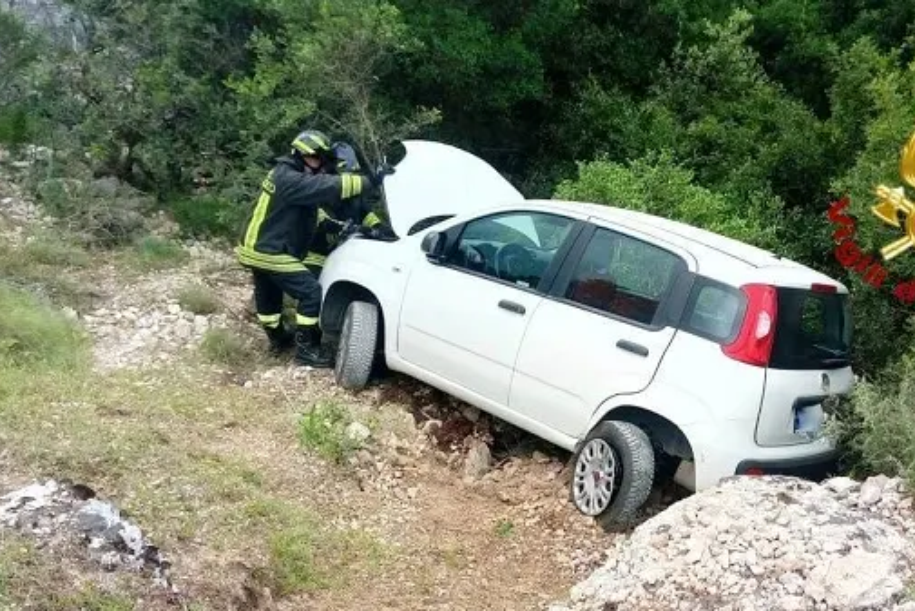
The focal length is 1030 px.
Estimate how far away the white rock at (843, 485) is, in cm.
517.2
